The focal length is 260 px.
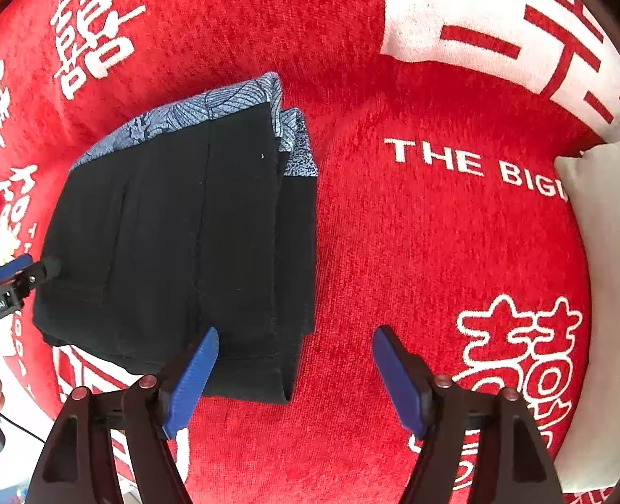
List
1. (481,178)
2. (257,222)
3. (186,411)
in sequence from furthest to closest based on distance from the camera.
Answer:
(481,178)
(257,222)
(186,411)

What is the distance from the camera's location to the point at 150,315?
117 millimetres

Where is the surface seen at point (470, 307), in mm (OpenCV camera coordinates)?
(121, 40, 164)

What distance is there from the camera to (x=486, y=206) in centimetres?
18.3

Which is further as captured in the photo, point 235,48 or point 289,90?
point 289,90

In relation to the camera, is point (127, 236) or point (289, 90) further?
point (289, 90)

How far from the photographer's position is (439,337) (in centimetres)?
16.1

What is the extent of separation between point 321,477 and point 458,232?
0.220 metres

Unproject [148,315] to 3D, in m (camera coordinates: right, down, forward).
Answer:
(-0.088, 0.034, 0.117)

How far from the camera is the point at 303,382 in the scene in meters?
0.163

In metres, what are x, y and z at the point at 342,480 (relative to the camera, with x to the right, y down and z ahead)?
(0.028, 0.176, 0.141)

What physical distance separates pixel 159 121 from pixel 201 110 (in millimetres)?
44

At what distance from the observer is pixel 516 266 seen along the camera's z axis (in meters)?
0.166

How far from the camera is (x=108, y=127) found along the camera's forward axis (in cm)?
23.8

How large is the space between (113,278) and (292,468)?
189 mm

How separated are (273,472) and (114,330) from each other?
159mm

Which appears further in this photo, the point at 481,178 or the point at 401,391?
the point at 481,178

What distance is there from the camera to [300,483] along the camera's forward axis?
0.469ft

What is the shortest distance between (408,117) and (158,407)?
273mm

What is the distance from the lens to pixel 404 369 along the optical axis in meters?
0.078

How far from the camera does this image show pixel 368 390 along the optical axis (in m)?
0.157

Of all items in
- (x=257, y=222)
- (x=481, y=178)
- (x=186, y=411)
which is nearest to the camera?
(x=186, y=411)

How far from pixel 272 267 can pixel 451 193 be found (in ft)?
0.534
